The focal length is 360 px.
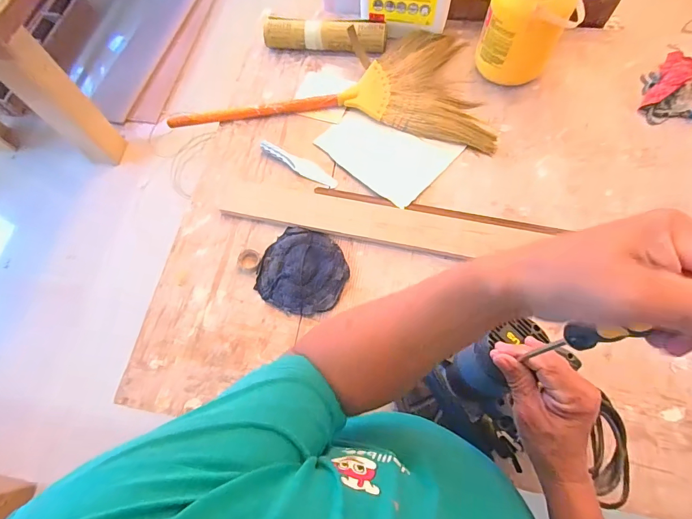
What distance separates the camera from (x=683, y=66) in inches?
31.17

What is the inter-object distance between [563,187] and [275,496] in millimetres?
796

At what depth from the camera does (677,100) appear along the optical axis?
0.80 meters

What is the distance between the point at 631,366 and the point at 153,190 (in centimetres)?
195.1

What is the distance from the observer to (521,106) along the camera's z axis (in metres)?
0.85

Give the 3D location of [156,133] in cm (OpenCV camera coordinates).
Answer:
(-100.4, -66.6, 190.4)

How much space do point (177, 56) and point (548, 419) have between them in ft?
8.01

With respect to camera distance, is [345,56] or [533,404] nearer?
[533,404]

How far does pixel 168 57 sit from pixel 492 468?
243.2 centimetres

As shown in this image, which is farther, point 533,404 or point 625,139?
point 625,139

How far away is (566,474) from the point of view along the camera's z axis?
0.33 meters

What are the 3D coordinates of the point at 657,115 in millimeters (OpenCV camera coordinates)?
(690, -319, 798)

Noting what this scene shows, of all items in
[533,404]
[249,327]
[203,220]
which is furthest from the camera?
[203,220]

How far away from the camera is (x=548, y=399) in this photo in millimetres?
344

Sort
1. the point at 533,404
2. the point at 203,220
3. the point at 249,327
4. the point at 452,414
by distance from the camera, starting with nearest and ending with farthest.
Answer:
the point at 533,404 < the point at 452,414 < the point at 249,327 < the point at 203,220

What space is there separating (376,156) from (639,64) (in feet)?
2.29

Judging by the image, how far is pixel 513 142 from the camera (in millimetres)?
798

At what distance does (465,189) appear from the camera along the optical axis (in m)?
0.77

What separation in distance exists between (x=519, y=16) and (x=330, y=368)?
78.5 centimetres

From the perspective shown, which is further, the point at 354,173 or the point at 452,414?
the point at 354,173

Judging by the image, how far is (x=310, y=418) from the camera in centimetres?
27.2

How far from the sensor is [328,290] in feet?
2.23

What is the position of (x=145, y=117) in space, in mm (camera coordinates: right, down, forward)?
(-1126, -794, 2016)
